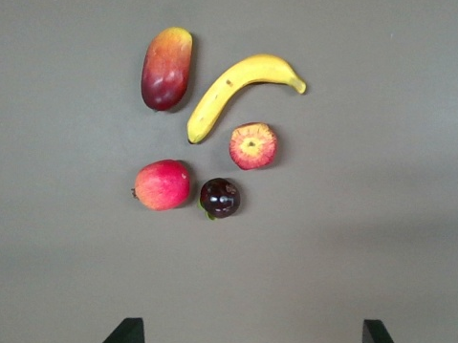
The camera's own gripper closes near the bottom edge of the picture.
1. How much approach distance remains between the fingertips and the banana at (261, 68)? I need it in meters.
0.385
